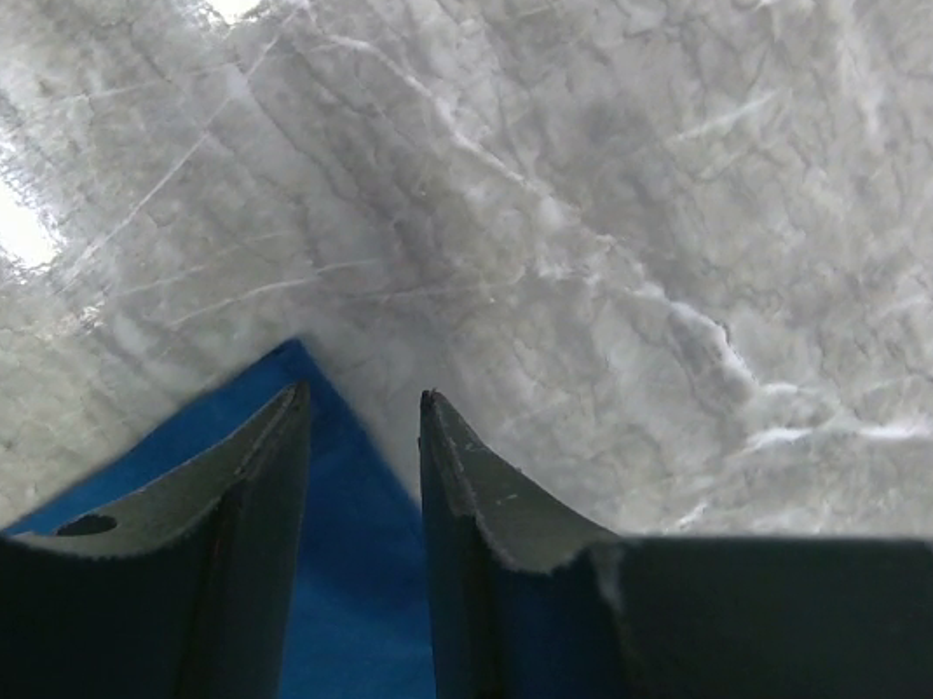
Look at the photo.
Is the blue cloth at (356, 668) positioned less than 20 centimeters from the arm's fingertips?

Yep.

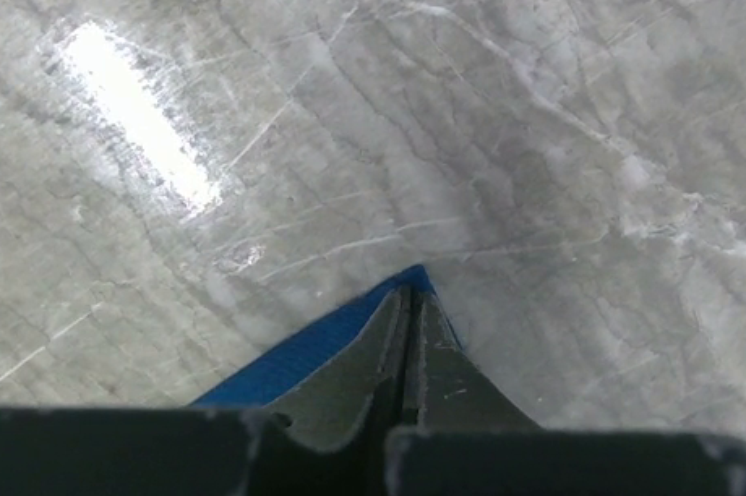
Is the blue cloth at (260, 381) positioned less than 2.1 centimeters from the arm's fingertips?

Nope.

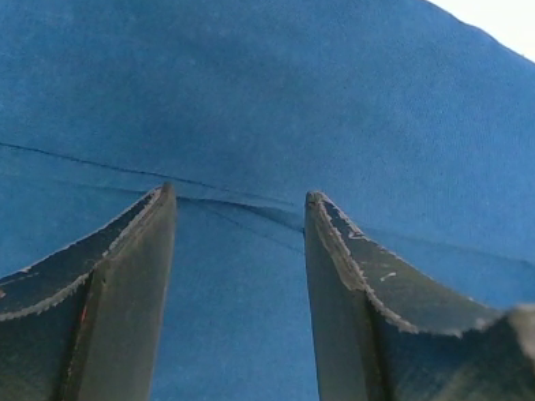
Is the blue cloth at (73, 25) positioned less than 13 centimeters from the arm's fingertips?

Yep.

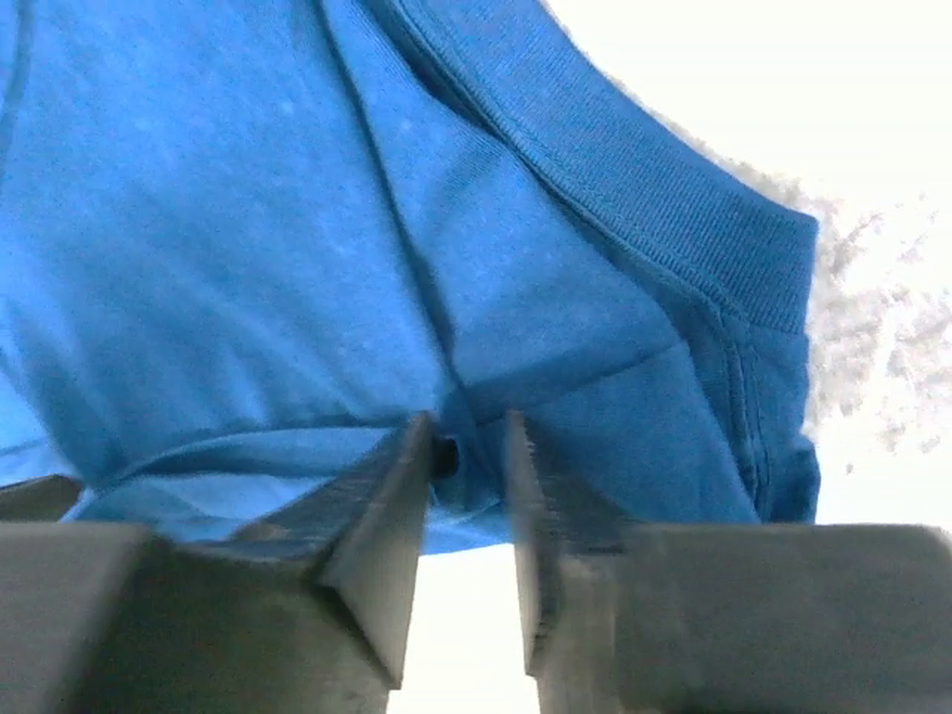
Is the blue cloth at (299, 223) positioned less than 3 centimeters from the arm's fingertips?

Nope.

